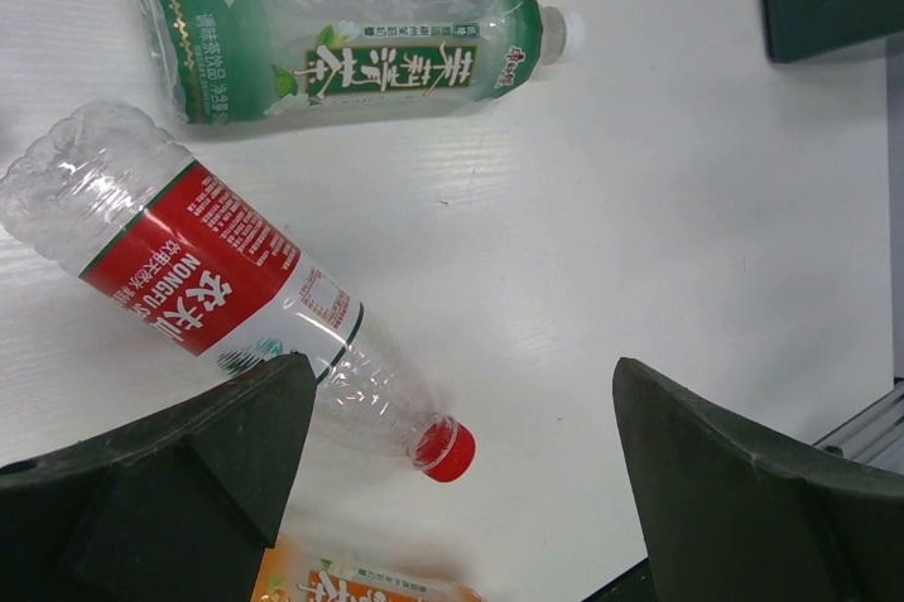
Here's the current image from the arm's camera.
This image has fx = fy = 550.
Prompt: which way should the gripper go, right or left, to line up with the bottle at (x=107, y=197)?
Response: left

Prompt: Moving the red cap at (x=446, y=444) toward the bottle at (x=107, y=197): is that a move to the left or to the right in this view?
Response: left

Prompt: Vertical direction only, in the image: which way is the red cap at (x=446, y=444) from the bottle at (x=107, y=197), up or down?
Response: down

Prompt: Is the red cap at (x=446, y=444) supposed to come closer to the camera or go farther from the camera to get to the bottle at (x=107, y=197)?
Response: closer

